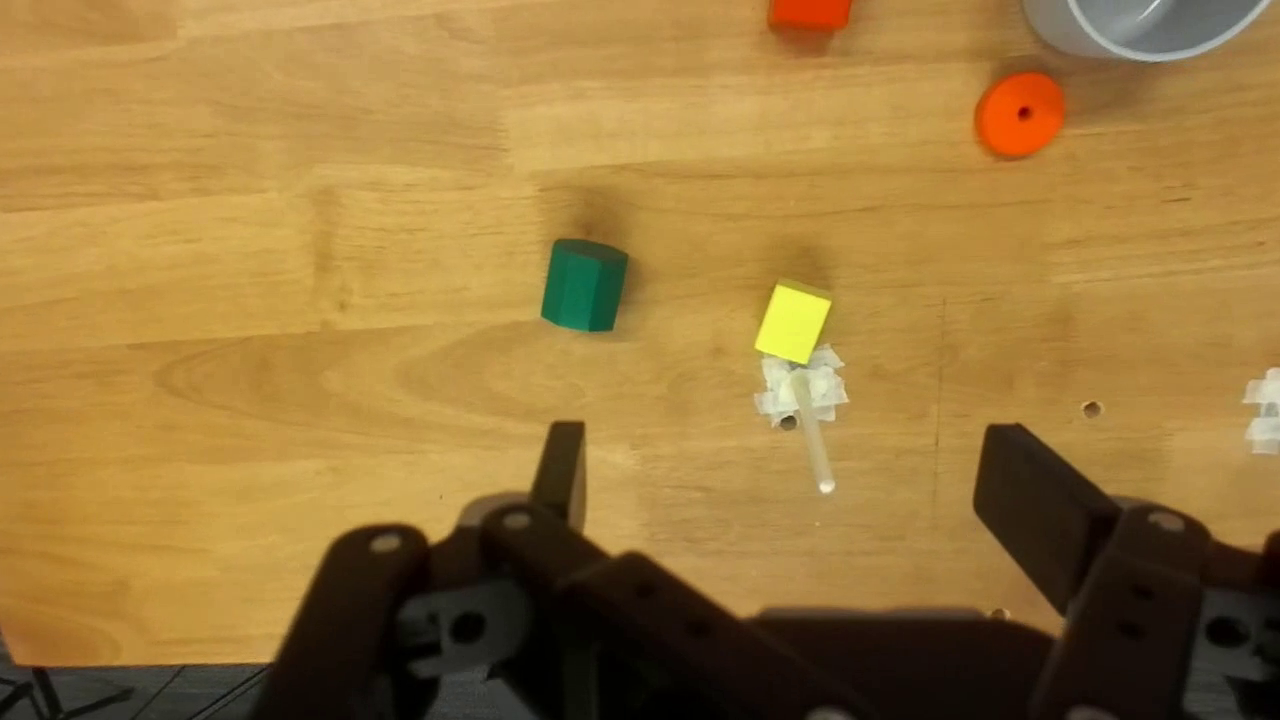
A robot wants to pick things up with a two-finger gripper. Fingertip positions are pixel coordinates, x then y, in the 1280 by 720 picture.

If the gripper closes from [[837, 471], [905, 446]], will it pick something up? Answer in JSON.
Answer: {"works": false, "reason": "finger_hits_object"}

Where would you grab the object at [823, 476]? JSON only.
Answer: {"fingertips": [[783, 439], [846, 440]]}

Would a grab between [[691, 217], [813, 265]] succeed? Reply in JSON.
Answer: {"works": false, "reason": "slips"}

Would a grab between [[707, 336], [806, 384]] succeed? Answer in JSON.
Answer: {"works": false, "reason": "slips"}

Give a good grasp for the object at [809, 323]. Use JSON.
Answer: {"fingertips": [[740, 298], [832, 328]]}

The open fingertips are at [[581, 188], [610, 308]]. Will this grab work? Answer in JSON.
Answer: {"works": false, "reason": "finger_hits_object"}

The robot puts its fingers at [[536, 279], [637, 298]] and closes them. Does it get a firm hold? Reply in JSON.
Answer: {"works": true}

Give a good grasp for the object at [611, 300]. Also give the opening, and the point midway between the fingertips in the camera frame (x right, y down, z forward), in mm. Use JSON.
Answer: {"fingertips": [[533, 267], [643, 292]], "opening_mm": 58, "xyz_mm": [-28, -43, 378]}

